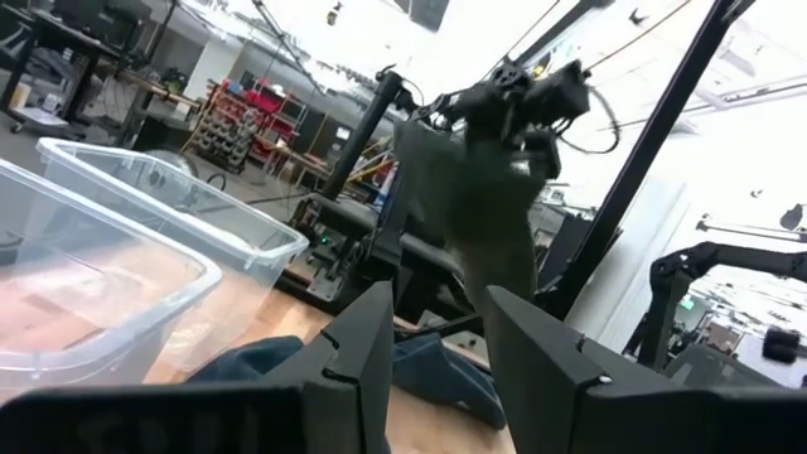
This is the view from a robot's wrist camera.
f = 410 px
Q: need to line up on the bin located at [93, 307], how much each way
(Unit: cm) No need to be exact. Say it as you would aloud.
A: left by twenty-nine centimetres / down by thirteen centimetres
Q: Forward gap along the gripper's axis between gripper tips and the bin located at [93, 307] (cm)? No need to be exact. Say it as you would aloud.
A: twenty-one centimetres
